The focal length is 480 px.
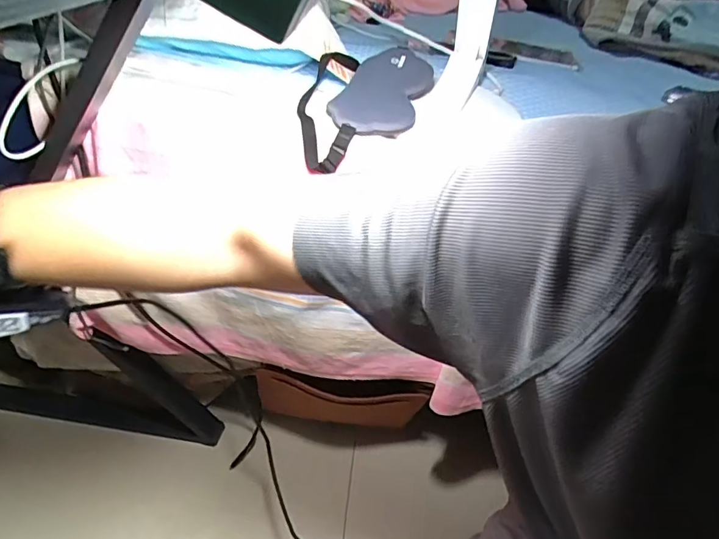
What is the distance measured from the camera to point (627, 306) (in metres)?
0.19

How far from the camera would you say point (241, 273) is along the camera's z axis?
35.3 cm

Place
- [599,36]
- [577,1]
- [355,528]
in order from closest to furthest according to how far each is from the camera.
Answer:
[355,528] < [599,36] < [577,1]

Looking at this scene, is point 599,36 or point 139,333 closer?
point 139,333

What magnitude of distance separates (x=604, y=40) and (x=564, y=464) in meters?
1.10

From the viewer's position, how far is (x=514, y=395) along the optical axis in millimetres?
257

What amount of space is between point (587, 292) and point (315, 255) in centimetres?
16.0

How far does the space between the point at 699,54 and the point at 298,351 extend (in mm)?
1045

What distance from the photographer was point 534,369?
23.3 centimetres

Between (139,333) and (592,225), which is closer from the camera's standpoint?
(592,225)

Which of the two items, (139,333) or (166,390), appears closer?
(139,333)

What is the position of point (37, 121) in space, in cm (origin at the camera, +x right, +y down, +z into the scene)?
(-34.1, -15.7, 50.6)

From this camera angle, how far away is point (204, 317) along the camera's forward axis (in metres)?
0.65

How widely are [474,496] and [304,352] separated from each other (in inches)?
16.70

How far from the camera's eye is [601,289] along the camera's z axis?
19.4cm

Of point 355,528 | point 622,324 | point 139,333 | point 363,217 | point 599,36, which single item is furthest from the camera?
point 599,36

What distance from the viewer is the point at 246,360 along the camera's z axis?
68.9 cm

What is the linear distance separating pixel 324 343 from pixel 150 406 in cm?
39.7

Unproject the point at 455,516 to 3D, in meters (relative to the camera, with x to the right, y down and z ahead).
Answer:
(0.158, 0.404, 0.781)

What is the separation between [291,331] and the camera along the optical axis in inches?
24.44

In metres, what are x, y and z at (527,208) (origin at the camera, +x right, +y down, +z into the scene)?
(0.077, -0.028, 0.219)

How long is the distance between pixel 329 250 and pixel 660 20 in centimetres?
117.2

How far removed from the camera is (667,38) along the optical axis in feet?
3.39
